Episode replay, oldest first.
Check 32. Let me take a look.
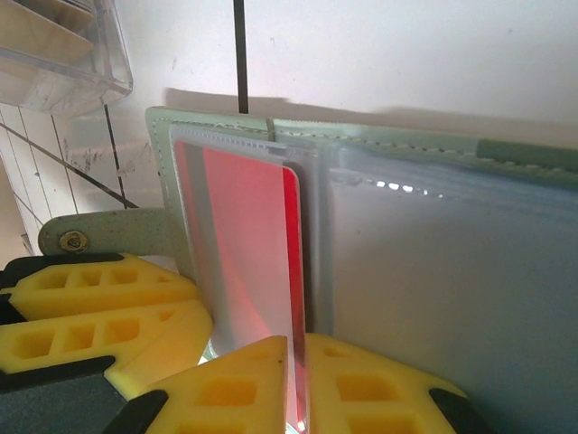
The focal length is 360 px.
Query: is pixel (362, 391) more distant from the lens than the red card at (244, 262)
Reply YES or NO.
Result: NO
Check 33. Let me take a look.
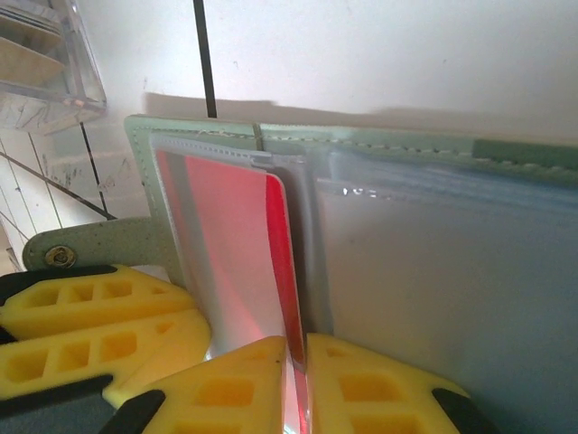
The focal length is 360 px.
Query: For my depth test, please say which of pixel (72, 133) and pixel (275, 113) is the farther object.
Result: pixel (72, 133)
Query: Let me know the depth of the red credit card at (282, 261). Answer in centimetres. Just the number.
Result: 8.5
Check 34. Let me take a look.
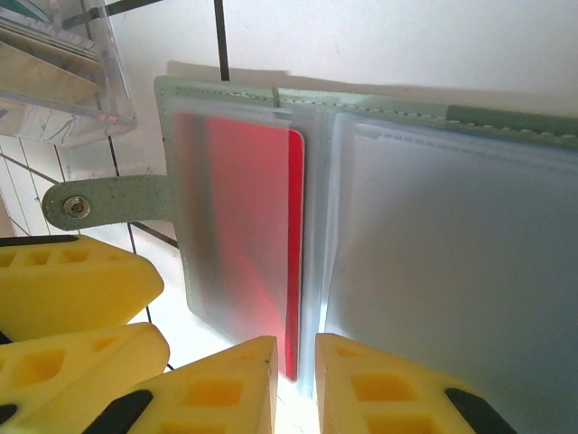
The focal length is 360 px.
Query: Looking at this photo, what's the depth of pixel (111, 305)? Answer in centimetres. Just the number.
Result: 13.4
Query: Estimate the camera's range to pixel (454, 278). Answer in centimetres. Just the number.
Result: 8.0
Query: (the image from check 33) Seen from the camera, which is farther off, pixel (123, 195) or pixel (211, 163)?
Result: pixel (123, 195)
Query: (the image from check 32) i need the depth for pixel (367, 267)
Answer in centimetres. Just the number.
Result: 7.5
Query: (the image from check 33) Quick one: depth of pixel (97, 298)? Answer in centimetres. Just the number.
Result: 12.4
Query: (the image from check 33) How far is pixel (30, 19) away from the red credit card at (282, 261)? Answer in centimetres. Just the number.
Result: 12.6
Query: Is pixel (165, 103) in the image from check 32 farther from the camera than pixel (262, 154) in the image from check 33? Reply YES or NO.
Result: YES
